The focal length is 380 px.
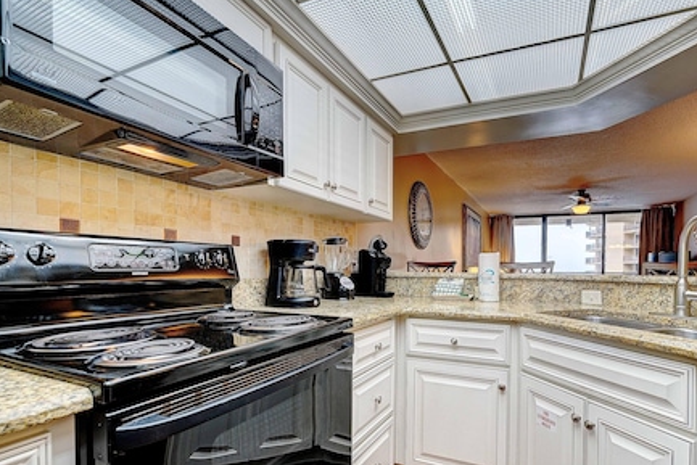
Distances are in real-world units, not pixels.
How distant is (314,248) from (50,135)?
3.26 feet

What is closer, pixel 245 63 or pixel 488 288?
pixel 245 63

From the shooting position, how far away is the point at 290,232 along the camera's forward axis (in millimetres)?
2255

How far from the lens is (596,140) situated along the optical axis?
136 inches

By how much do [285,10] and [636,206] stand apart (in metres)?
8.05

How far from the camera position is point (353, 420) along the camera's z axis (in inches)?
56.4

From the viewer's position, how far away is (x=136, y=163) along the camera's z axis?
1.43 m

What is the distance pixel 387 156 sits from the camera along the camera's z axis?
2.60m

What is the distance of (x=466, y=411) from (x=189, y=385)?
1.28 metres

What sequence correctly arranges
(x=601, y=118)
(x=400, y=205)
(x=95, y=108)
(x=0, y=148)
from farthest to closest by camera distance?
(x=400, y=205) > (x=601, y=118) > (x=0, y=148) > (x=95, y=108)

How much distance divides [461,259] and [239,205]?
483cm

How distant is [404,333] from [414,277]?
2.56 ft

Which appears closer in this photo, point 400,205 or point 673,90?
point 673,90

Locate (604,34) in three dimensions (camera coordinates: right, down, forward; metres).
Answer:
(1.15, -0.88, 1.67)

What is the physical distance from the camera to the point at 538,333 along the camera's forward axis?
143cm

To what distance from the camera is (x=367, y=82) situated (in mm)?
2212

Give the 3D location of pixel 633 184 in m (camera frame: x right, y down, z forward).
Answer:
(4.14, -0.69, 5.10)

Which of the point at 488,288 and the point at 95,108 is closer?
the point at 95,108

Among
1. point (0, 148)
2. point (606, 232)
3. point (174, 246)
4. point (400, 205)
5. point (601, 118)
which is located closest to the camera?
point (0, 148)

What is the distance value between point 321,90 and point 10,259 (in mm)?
1354

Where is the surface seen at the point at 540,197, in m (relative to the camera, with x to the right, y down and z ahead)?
(3.34, -0.59, 6.30)

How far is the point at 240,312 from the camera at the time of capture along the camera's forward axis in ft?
5.11

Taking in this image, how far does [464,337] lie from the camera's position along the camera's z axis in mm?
1639
